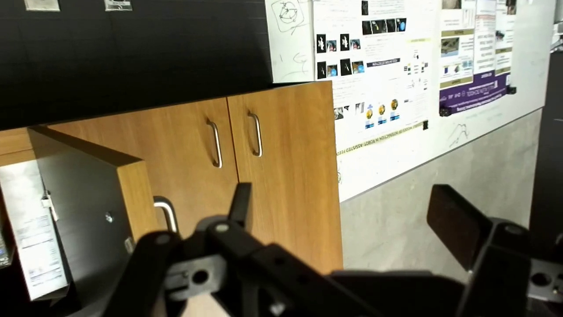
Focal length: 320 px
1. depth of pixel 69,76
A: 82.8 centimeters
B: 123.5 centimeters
A: 82.8 centimeters
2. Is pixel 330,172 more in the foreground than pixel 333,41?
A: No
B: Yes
B: Yes
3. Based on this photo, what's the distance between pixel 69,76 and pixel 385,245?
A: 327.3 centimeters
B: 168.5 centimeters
B: 168.5 centimeters
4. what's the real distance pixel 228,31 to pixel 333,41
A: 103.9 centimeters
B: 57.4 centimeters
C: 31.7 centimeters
B: 57.4 centimeters
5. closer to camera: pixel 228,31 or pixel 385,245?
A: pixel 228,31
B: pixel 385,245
A: pixel 228,31
